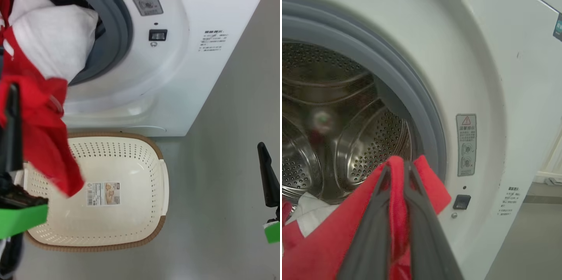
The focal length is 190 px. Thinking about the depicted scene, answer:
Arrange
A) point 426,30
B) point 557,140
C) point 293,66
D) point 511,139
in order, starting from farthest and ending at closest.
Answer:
point 557,140 → point 293,66 → point 511,139 → point 426,30

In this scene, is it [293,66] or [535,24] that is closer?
[535,24]

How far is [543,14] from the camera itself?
20.3 cm

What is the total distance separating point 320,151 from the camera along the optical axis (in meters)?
0.469

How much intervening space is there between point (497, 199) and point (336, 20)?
0.898 feet

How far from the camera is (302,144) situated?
1.454 feet

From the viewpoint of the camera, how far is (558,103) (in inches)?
9.91

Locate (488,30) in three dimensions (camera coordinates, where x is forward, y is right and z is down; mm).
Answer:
(185, 62, -104)

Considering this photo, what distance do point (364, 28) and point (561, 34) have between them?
21.3cm

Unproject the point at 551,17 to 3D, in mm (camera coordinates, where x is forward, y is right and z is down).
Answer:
(208, 135, -128)

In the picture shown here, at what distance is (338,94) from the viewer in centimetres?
43.1

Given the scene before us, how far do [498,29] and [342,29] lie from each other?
14.5 cm

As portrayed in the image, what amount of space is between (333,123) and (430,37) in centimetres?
36.5

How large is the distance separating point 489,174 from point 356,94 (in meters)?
0.345

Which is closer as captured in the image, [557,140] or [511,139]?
[511,139]

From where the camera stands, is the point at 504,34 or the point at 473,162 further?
the point at 473,162

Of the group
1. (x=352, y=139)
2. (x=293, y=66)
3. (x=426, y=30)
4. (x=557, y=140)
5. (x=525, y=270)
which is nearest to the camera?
(x=426, y=30)

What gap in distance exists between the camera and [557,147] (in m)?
1.524

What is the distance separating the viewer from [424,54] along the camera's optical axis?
0.598 ft

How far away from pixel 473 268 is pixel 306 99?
18.40 inches

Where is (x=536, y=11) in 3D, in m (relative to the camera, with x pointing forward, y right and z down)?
(0.199, 0.115, -0.130)

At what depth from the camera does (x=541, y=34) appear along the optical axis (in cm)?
21.0

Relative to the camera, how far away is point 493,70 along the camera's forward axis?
0.203m
